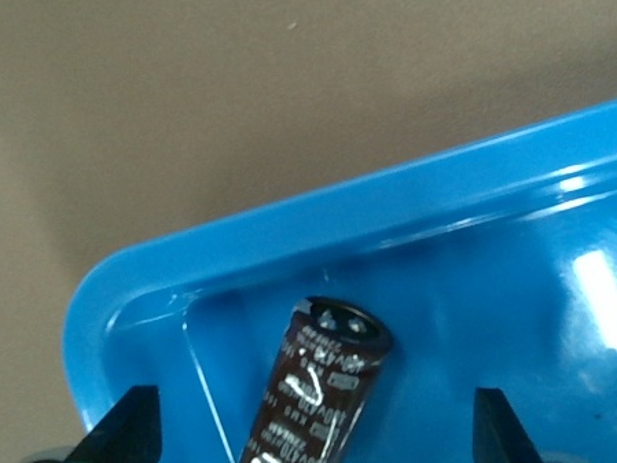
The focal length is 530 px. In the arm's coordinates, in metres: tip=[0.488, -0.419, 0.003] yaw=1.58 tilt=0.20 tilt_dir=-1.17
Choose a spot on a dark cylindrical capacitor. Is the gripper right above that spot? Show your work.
Dark cylindrical capacitor: at (311, 410)
Where the gripper would land: (317, 417)
Gap right in the image ~ 0.004 m
Gap up in the image ~ 0.014 m
Image right, in the arm's axes = (cos(yaw), sin(yaw)) = (cos(1.58), sin(1.58)) = (-0.009, 1.000)
Image up, in the arm's axes = (-sin(yaw), cos(yaw)) = (-1.000, -0.009)
Move = gap right * image right + gap up * image up = 0.004 * (-0.009, 1.000) + 0.014 * (-1.000, -0.009) = (-0.014, 0.004) m
Target = tip + move = (0.488, -0.419) + (-0.014, 0.004) = (0.474, -0.415) m
Length of the move = sqrt((-0.014)**2 + 0.004**2) = 0.015 m
Lined up (within 0.02 m)? 0.015 < 0.02, so yes
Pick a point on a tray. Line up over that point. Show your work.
Tray: at (456, 175)
Where the gripper would land: (317, 417)
Gap right in the image ~ 0.042 m
Gap up in the image ~ 0.077 m
Image right, in the arm's axes = (cos(yaw), sin(yaw)) = (cos(1.58), sin(1.58)) = (-0.009, 1.000)
Image up, in the arm's axes = (-sin(yaw), cos(yaw)) = (-1.000, -0.009)
Move = gap right * image right + gap up * image up = 0.042 * (-0.009, 1.000) + 0.077 * (-1.000, -0.009) = (-0.077, 0.041) m
Target = tip + move = (0.488, -0.419) + (-0.077, 0.041) = (0.411, -0.378) m
Length of the move = sqrt((-0.077)**2 + 0.041**2) = 0.087 m
Lined up before the move (within 0.02 m)? 0.087 >= 0.02, so no
